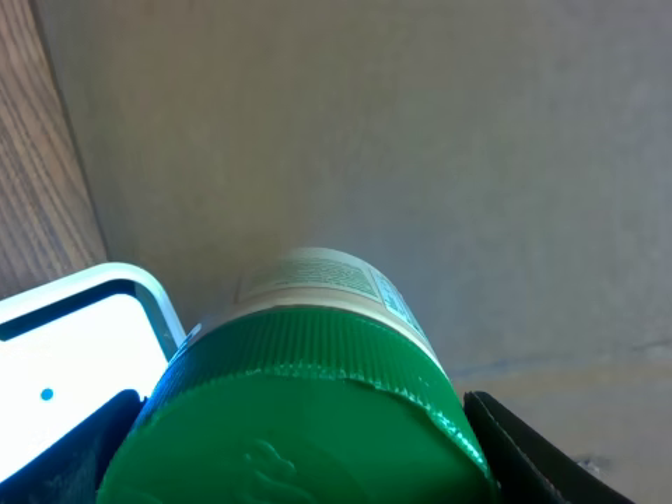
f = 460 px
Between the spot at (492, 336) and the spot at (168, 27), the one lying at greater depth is the spot at (168, 27).
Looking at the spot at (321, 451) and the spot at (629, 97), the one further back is the spot at (629, 97).
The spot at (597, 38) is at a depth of 16.7 cm.
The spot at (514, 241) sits 18.7 cm from the camera.
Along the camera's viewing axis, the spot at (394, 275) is 21.1 cm out.
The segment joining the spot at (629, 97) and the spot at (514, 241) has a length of 6.4 cm.
